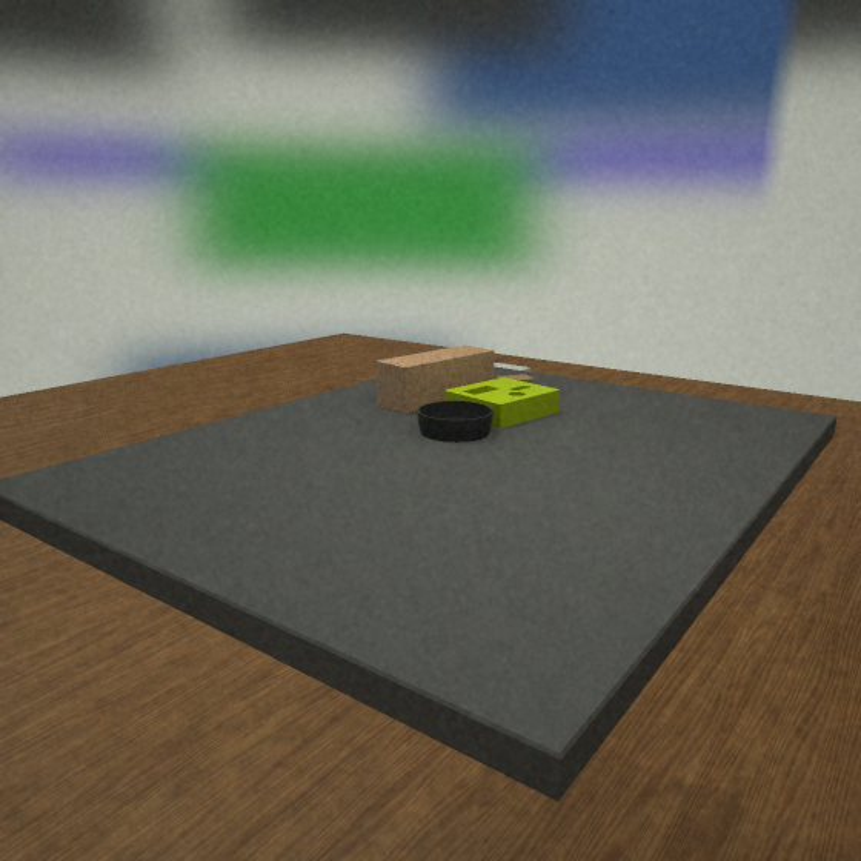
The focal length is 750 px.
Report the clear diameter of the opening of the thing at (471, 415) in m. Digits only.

0.088

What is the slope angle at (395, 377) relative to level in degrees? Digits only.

90

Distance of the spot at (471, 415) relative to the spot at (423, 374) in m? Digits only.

0.100

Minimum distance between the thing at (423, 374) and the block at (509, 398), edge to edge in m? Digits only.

0.029

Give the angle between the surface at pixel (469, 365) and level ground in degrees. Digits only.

89

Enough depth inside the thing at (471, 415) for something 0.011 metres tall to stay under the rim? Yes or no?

Yes

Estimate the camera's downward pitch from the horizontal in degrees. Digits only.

17

